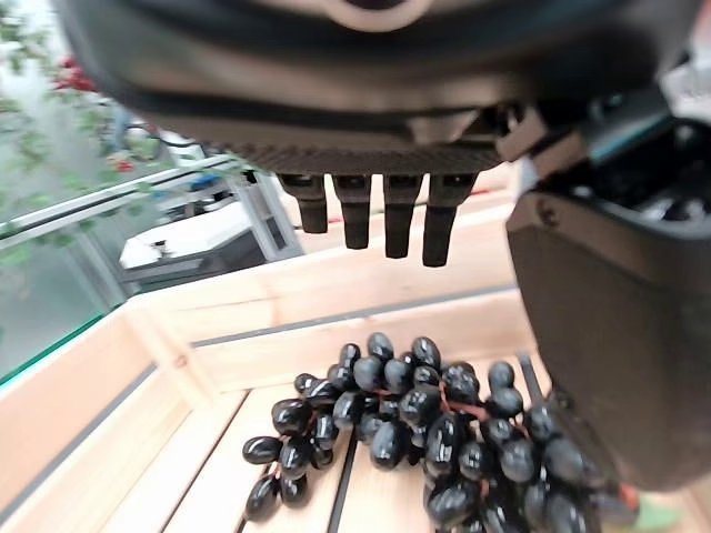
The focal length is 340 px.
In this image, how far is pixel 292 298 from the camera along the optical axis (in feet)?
1.092

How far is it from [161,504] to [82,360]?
14.1cm

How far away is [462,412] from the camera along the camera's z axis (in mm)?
232

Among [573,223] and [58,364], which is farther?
[58,364]

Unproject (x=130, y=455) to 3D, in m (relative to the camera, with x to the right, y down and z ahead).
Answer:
(-0.219, 0.161, 0.308)

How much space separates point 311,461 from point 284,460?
2.3 cm

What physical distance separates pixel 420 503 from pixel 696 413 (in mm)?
203

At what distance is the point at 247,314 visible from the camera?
0.348 m

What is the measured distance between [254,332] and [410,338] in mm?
163

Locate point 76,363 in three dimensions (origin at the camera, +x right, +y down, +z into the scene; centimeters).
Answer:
(-25.3, 7.3, 29.0)

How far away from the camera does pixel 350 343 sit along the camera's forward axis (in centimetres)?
32.6

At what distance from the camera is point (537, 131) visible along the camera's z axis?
0.061m

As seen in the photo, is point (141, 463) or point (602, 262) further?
point (141, 463)

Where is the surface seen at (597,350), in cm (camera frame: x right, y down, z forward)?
(5.3, 1.7, 8.0)

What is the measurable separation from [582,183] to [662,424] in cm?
5.6

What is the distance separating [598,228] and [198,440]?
386 millimetres

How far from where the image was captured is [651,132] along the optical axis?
58 millimetres

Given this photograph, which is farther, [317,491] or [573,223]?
[317,491]

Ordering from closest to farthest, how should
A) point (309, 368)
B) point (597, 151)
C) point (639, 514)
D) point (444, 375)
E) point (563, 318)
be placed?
point (597, 151)
point (563, 318)
point (639, 514)
point (444, 375)
point (309, 368)

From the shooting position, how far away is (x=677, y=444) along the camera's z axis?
0.077 m

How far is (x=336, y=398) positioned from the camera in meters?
0.286

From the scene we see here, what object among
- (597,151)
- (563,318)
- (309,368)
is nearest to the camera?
(597,151)

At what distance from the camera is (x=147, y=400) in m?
0.332
